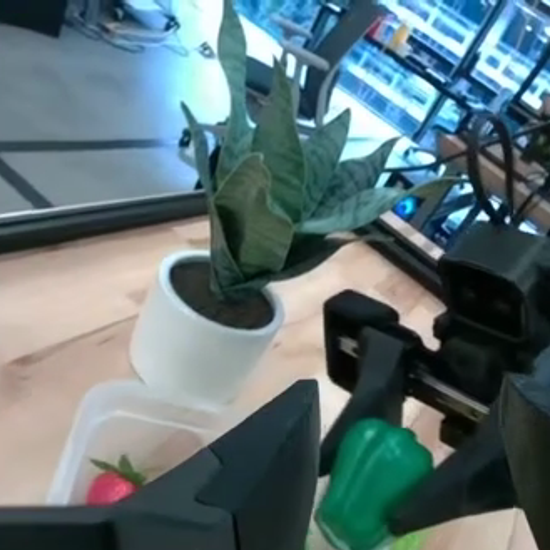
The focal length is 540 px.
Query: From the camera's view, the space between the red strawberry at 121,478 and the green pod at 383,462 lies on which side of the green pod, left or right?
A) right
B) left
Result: B
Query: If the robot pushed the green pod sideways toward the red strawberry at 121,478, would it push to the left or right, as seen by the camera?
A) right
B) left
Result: B
